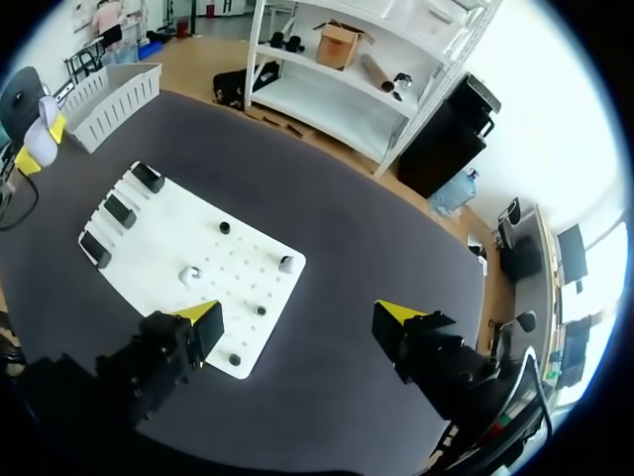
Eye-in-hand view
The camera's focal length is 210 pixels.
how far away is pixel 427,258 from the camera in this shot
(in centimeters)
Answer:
It's roughly 29.8 cm from the lens.
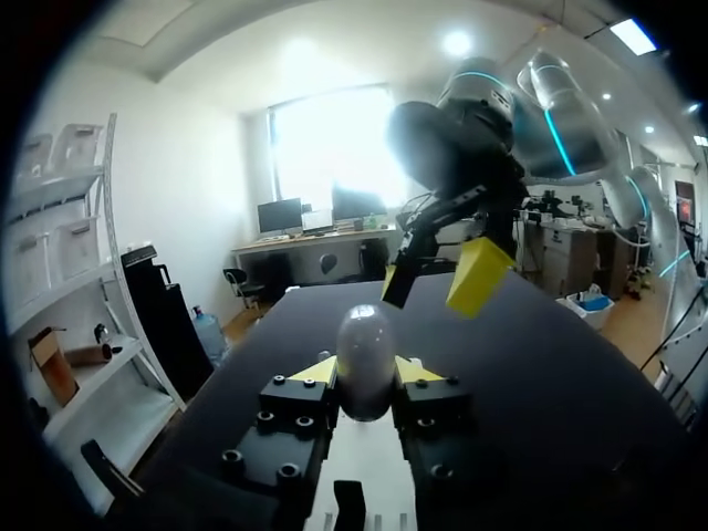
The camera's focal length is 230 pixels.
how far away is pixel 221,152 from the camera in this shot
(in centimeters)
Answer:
It's roughly 202.6 cm from the lens.
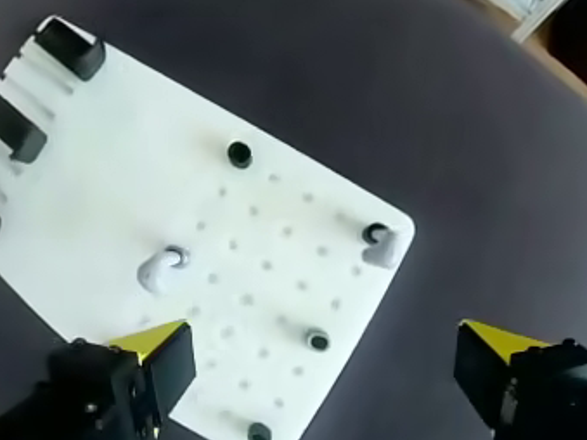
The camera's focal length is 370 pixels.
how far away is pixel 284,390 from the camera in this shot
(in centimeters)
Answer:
It's roughly 17.4 cm from the lens.
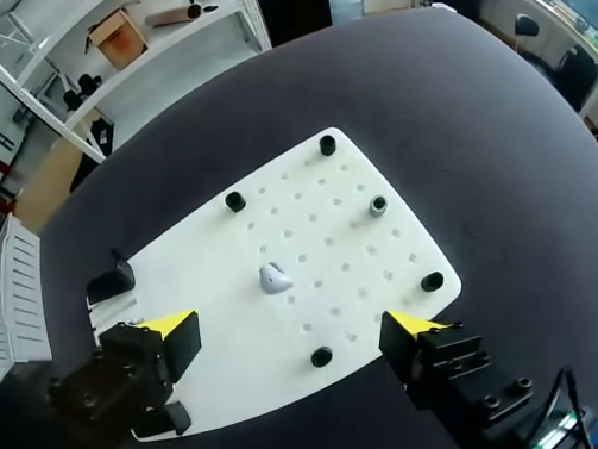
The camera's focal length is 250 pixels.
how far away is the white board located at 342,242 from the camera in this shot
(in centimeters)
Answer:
It's roughly 16.3 cm from the lens.
